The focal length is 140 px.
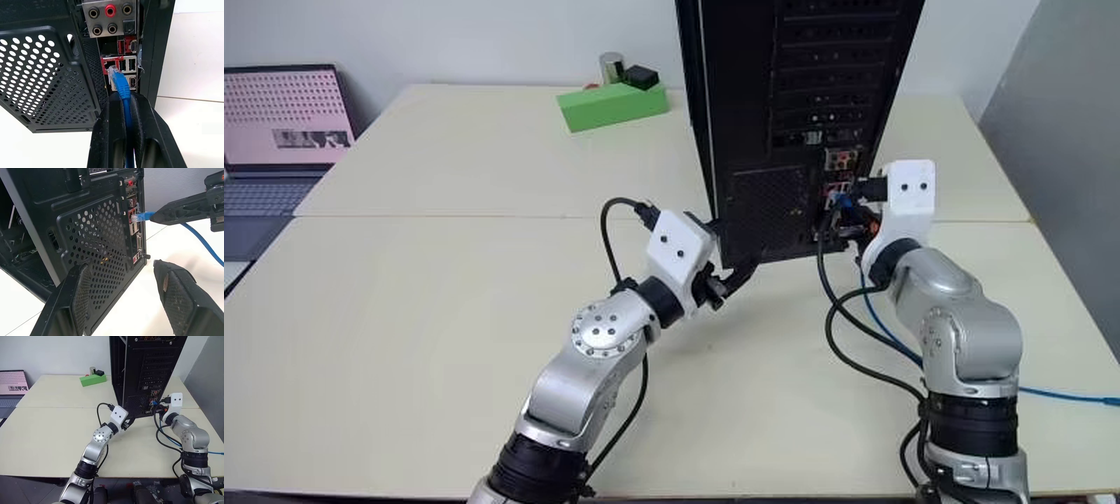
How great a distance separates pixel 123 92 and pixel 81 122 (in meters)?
0.136

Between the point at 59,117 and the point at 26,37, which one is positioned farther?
the point at 59,117

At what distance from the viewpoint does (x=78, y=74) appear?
13.7cm

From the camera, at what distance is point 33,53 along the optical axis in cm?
11.8

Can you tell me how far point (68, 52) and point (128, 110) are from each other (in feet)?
0.250

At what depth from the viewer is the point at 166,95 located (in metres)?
0.240

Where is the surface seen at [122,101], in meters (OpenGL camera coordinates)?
(0.008, -0.011, -0.084)

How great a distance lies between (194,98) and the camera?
231 mm

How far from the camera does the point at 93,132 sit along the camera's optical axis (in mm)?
63

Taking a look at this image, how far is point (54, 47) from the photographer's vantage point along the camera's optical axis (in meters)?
0.116

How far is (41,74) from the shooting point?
0.134 metres

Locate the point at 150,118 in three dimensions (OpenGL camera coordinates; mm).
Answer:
(19, -16, -64)

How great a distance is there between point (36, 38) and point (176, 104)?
0.728 ft

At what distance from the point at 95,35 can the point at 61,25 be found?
2.6cm

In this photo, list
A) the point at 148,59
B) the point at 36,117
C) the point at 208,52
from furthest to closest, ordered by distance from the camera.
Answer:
the point at 208,52, the point at 36,117, the point at 148,59

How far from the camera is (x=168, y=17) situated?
96mm

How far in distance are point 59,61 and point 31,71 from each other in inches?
1.24

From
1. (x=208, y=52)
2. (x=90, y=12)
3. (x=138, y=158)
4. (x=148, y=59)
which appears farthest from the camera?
(x=208, y=52)

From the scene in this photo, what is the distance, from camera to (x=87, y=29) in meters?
0.108

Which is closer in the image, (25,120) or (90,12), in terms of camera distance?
(90,12)

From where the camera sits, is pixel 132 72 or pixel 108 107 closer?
pixel 108 107

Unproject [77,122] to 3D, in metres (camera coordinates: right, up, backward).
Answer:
(-0.048, -0.057, -0.202)

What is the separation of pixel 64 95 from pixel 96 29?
0.284 feet
